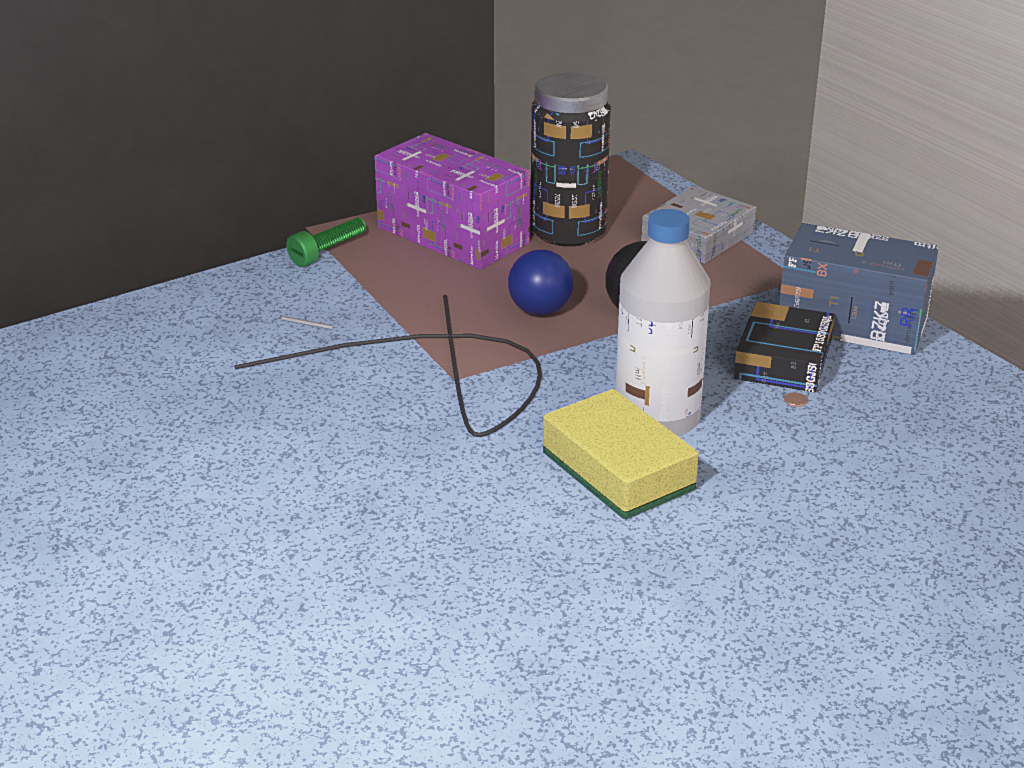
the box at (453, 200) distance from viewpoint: 144 cm
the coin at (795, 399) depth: 127 cm
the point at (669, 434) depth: 117 cm
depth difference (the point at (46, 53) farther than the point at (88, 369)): 27 cm
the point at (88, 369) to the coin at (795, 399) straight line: 57 cm
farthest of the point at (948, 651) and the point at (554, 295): the point at (554, 295)
